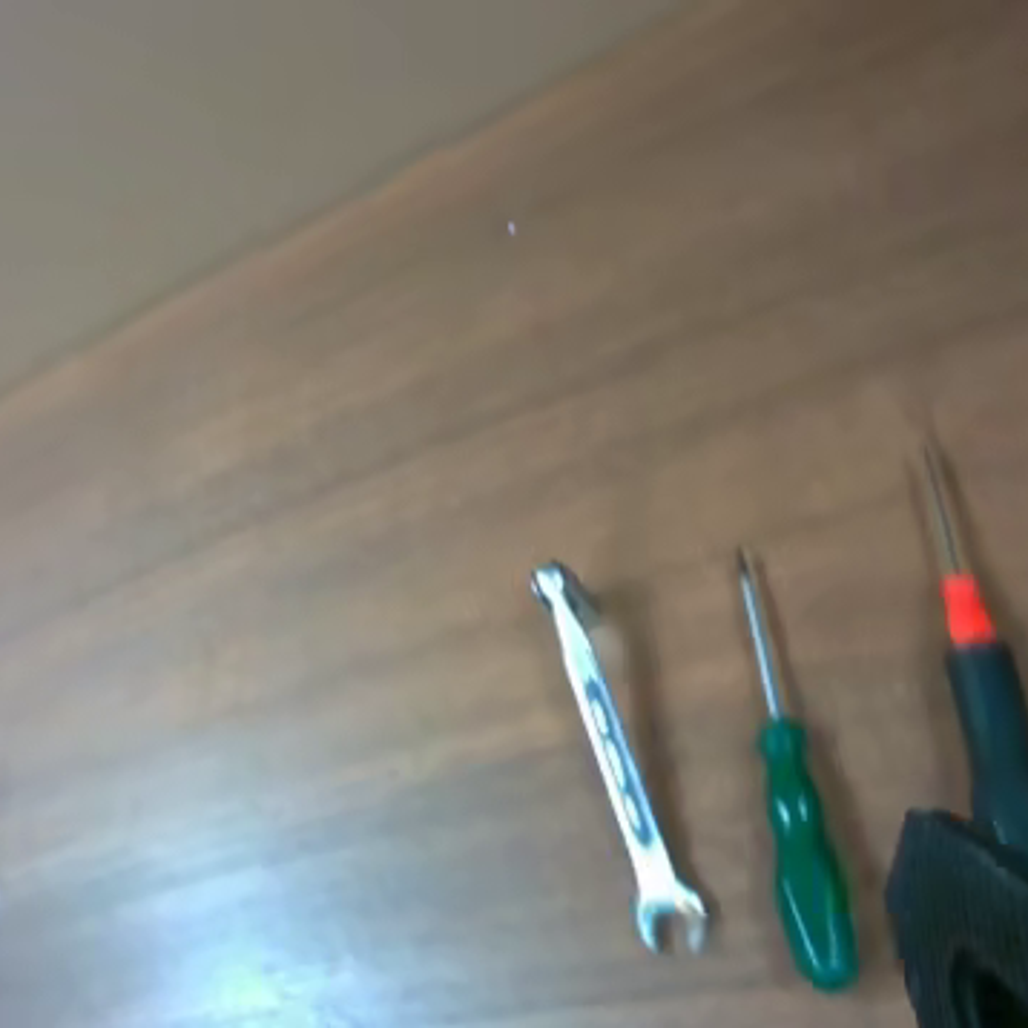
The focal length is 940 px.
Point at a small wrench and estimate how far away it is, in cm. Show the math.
Pixel: (664, 897)
Edge pixels: (563, 567), (670, 915)
Apparent size = sqrt((670 - 563)^2 + (915 - 567)^2) = 364 px
True size ≈ 11.4 cm
Distance from the camera = focal length * true size / apparent size = 940 * 11.4 / 364 = 29.4 cm
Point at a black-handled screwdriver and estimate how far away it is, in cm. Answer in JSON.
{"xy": [1015, 802], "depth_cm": 23.4}
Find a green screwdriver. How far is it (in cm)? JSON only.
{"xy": [811, 888], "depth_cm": 24.8}
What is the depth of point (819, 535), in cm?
31.7
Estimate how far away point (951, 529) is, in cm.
29.6
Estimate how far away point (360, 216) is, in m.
0.57
